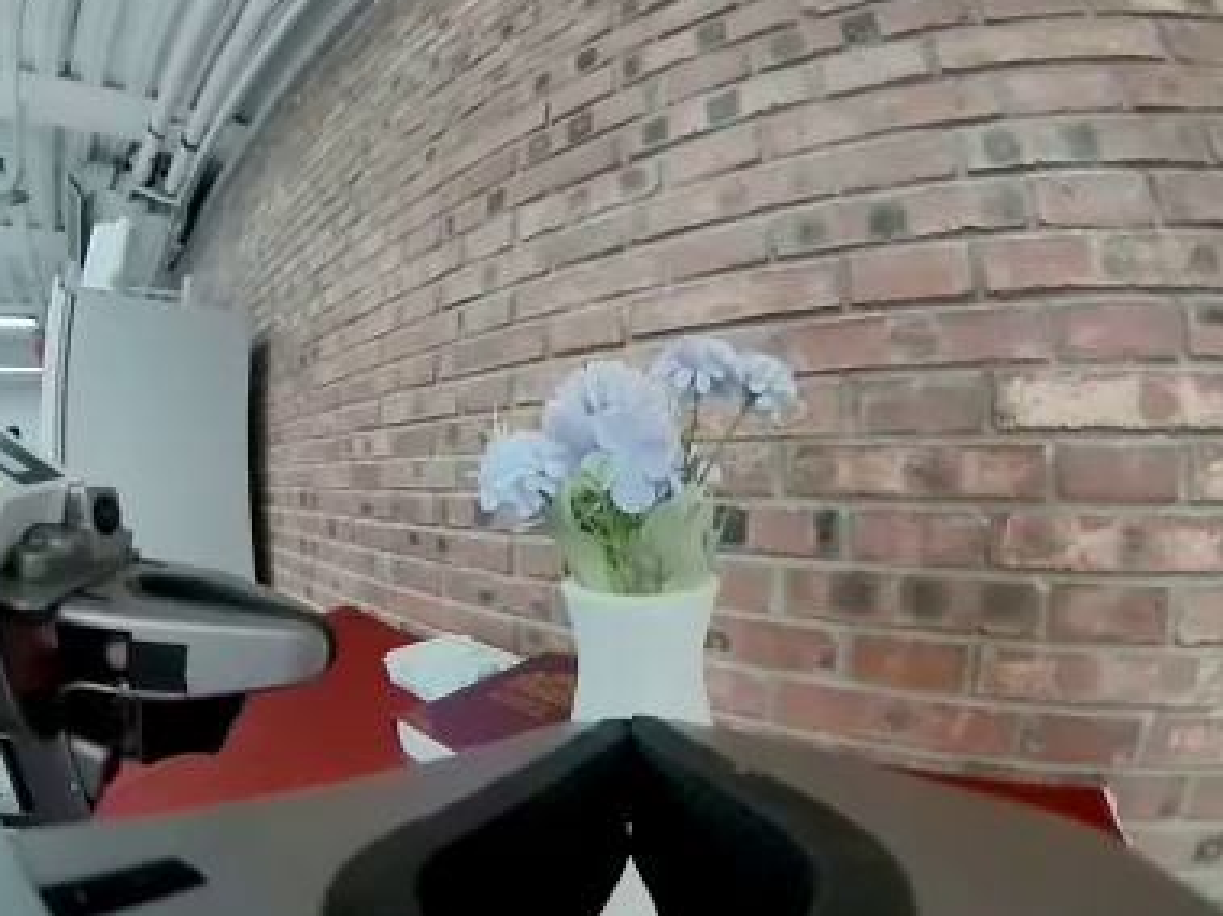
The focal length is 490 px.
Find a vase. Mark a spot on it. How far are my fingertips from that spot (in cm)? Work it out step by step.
Where the fingertips would meet: at (600, 717), depth ≈ 10.7 cm
Vase: at (637, 646), depth ≈ 22.0 cm
Ahead = object depth - fingertip depth = 22.0 - 10.7 = 11.3 cm
Right of the fingertips ≈ 1.0 cm
Down from the fingertips ≈ 2.1 cm
Distance = sqrt(ahead^2 + right^2 + down^2) = sqrt(11.3^2 + 1.0^2 + 2.1^2) = 11.5 cm
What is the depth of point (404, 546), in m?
0.826
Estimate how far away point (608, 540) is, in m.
0.219
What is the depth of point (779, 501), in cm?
46.4
